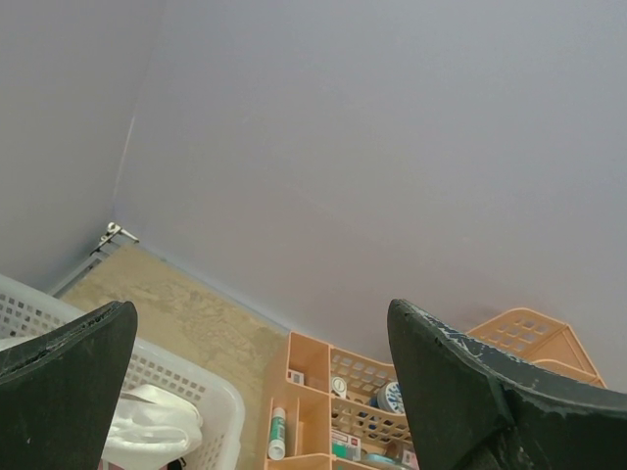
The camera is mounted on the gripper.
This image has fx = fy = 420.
Question: Say the depth of the spot at (139,181). (in meters) Answer in a sentence.
Answer: Seen from the camera, the spot at (139,181) lies at a depth of 0.649 m.

Question: Which sits further from the lens, the spot at (567,75) or the spot at (414,404)? Answer in a sentence.
Answer: Between the spot at (414,404) and the spot at (567,75), the object deeper in the scene is the spot at (567,75).

Question: From where this photo was taken, how far away is the spot at (259,28)? (in meters) Answer in a sentence.
Answer: The spot at (259,28) appears at a camera distance of 0.499 m.

Question: Could you estimate how far the spot at (572,92) is from the camera? (in meters) Answer in a sentence.
Answer: The distance from the camera to the spot at (572,92) is 0.464 m.

Question: distance from camera to the spot at (208,92)? (in meters) Answer in a sentence.
Answer: Looking through the camera, the spot at (208,92) is about 0.551 m away.

Question: Is the spot at (277,276) more than 0.4 m from where the picture was taken? Answer yes or no.
Answer: yes

